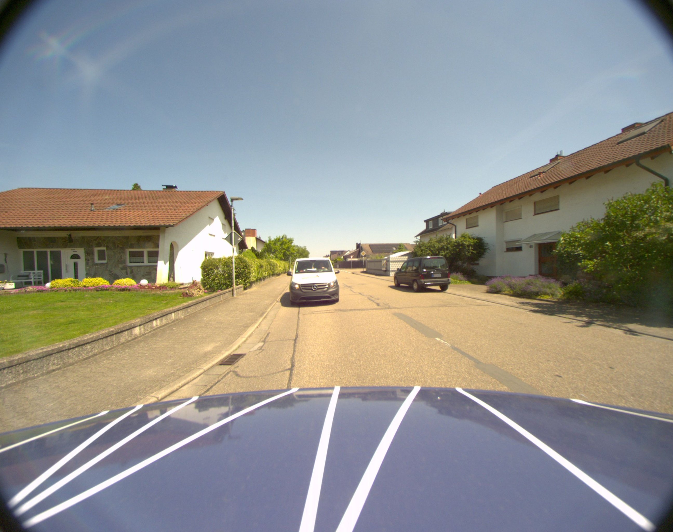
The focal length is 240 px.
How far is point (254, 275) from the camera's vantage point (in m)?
14.7

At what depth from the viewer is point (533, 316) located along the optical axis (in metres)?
7.02

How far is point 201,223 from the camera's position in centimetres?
1701

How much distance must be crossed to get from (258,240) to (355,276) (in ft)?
100

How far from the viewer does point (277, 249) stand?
40.2 meters

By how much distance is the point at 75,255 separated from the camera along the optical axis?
13.5 m

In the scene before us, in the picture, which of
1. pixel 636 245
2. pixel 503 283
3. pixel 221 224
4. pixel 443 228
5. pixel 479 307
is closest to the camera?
pixel 636 245

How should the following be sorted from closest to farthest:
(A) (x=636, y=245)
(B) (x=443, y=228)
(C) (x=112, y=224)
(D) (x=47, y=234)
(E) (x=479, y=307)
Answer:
(A) (x=636, y=245)
(E) (x=479, y=307)
(C) (x=112, y=224)
(D) (x=47, y=234)
(B) (x=443, y=228)

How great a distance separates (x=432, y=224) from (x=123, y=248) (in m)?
35.8

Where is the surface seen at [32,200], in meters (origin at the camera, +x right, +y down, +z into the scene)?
(-20.05, -4.45, 15.49)

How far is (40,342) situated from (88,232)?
11004 mm

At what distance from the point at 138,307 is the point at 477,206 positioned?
2173 centimetres

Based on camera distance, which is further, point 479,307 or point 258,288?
point 258,288

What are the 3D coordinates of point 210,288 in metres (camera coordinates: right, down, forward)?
(-7.30, 1.15, 13.54)

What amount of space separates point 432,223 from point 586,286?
29221mm

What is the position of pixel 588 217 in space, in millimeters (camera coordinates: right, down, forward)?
(12558, -2584, 11827)

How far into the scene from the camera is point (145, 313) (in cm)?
831

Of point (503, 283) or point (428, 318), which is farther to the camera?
point (503, 283)

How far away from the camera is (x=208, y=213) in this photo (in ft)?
60.4

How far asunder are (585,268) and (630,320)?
214 centimetres

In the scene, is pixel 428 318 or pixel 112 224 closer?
pixel 428 318

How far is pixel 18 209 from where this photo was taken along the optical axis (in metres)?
13.8

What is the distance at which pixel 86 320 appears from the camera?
732 cm
